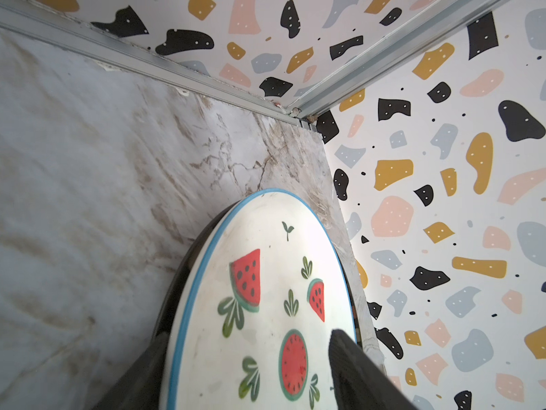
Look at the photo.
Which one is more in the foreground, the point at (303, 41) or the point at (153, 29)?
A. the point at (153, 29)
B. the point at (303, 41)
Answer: A.
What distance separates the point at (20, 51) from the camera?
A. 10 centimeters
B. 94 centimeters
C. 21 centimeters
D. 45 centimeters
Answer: A.
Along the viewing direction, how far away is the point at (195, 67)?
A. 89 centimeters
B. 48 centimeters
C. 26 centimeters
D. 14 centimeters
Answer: C.
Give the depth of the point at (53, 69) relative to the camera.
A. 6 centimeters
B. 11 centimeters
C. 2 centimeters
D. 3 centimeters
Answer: B.
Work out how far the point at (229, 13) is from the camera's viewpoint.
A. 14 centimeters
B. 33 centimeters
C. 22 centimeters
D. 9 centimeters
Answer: C.
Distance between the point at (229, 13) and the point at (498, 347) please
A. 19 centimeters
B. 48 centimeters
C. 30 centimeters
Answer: B.
